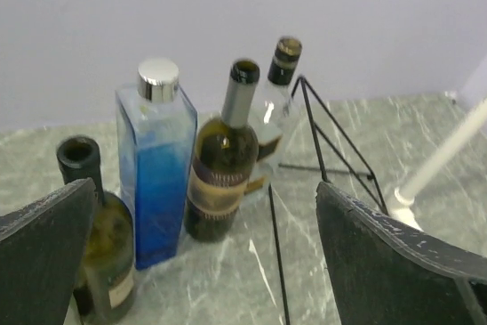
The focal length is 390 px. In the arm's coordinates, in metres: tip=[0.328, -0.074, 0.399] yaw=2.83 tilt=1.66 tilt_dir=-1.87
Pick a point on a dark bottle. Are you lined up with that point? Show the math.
Dark bottle: at (104, 287)
Where the gripper would land if lowered straight down: below the picture
Gap right in the picture ≈ -0.067 m
Gap up in the picture ≈ 0.068 m
Picture right, in the arm's axes = (cos(yaw), sin(yaw)) = (cos(2.83), sin(2.83)) = (-0.952, 0.307)
Picture up, in the arm's axes = (-sin(yaw), cos(yaw)) = (-0.307, -0.952)
Move = gap right × picture right + gap up × picture up = -0.067 × (-0.952, 0.307) + 0.068 × (-0.307, -0.952) = (0.043, -0.085) m
New position = tip + move = (0.328, -0.074) + (0.043, -0.085) = (0.371, -0.159) m
Distance to move = √(0.043² + (-0.085)²) = 0.095 m
Lined up (within 0.02 m)? 0.095 ≥ 0.02, so no
